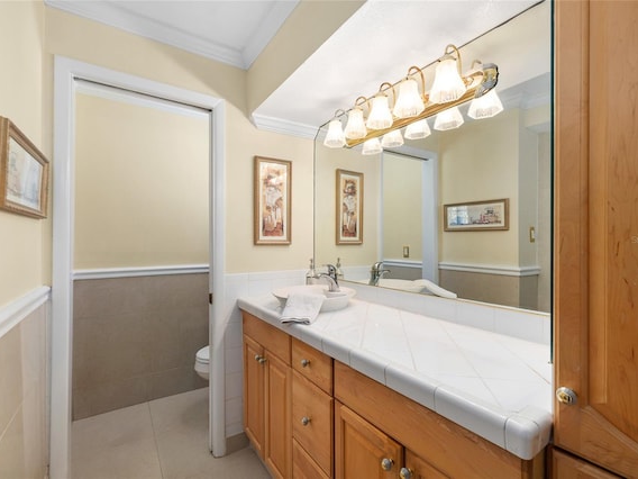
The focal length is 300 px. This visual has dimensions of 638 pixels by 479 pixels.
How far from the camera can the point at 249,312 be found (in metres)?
1.71

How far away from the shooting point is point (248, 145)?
6.28 ft

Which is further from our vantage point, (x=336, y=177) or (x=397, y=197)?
(x=336, y=177)

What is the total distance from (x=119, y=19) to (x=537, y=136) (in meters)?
2.00

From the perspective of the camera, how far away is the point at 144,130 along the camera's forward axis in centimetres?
237

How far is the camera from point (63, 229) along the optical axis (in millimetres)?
1422

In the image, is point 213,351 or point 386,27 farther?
point 213,351

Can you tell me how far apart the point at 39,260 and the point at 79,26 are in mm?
1145

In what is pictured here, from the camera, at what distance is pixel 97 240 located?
2.18m

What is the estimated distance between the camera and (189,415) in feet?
7.11

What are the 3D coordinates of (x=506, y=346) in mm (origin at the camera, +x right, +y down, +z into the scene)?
(618, 355, 1024)

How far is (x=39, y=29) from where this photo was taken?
132 centimetres

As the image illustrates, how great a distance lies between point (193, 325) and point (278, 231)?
121 cm

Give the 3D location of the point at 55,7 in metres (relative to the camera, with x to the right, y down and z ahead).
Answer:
(-1.24, -1.09, 1.41)

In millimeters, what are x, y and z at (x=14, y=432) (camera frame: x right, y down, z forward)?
(-982, 620, 956)

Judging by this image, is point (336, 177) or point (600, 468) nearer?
point (600, 468)

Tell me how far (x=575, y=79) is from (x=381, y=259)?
1.24 m

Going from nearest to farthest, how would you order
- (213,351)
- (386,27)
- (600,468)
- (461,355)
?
(600,468), (461,355), (386,27), (213,351)

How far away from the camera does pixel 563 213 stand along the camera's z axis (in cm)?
57

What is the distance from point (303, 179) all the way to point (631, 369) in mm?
1829

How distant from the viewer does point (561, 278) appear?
58 centimetres

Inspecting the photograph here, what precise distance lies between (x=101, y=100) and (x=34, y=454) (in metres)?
2.19

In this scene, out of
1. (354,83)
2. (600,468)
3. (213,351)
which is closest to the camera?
(600,468)
